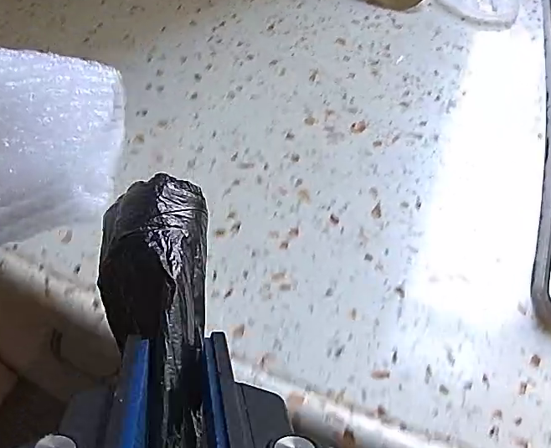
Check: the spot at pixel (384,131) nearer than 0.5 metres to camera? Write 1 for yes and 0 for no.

1

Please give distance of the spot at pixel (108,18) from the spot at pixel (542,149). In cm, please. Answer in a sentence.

A straight line from the spot at pixel (108,18) to the spot at pixel (542,149) would be 31 centimetres long.

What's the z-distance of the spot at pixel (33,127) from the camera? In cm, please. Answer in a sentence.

The spot at pixel (33,127) lies at roughly 15 centimetres from the camera.

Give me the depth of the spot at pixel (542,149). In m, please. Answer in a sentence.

The camera sees the spot at pixel (542,149) at a depth of 0.26 metres.

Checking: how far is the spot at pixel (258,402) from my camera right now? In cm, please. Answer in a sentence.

Looking through the camera, the spot at pixel (258,402) is about 9 centimetres away.

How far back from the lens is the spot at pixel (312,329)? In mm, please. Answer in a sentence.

From the viewpoint of this photo, the spot at pixel (312,329) is 202 millimetres away.

